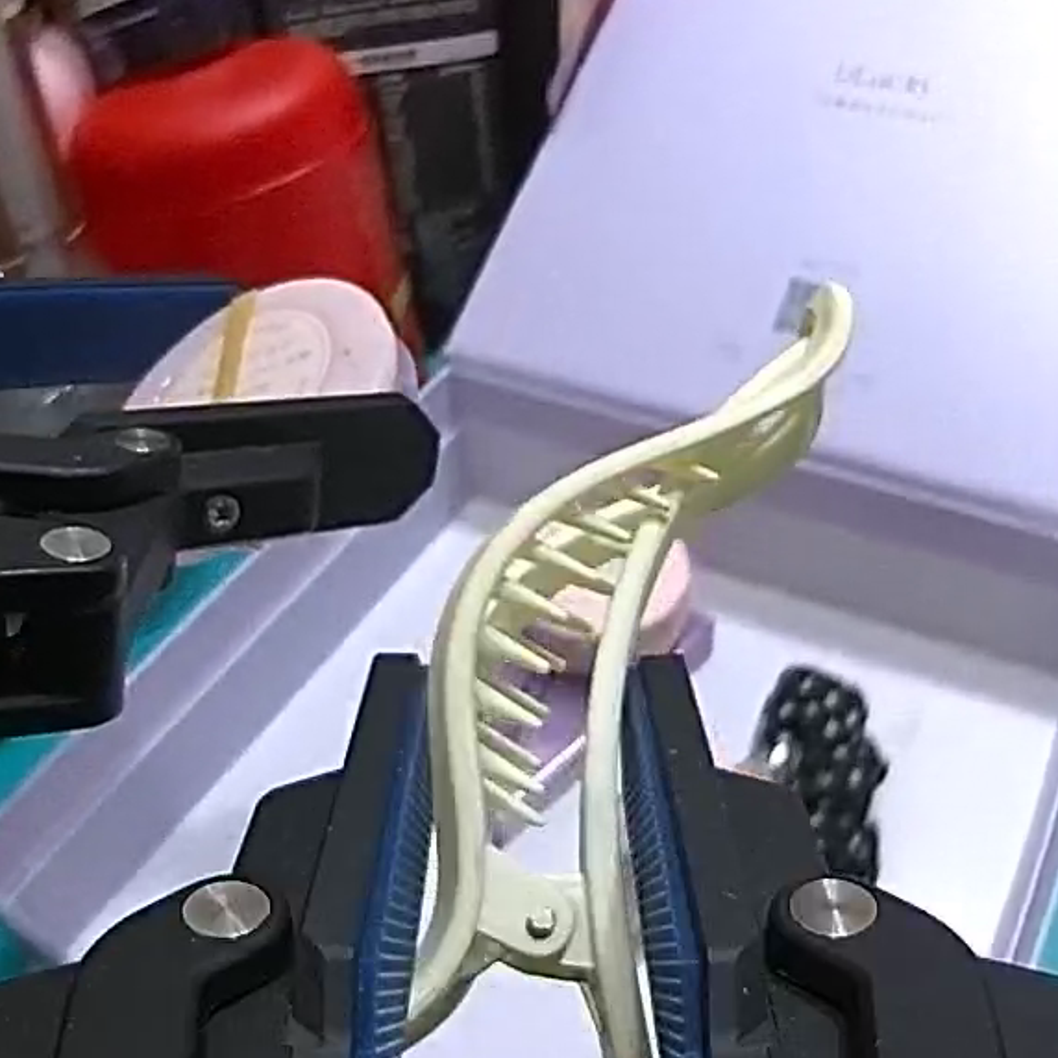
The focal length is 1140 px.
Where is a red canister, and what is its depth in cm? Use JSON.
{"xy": [237, 161], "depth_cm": 32.6}
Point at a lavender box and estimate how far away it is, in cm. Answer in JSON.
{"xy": [905, 54], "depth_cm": 35.6}
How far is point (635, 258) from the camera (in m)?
0.358
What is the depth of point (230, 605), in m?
0.299
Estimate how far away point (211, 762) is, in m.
0.303
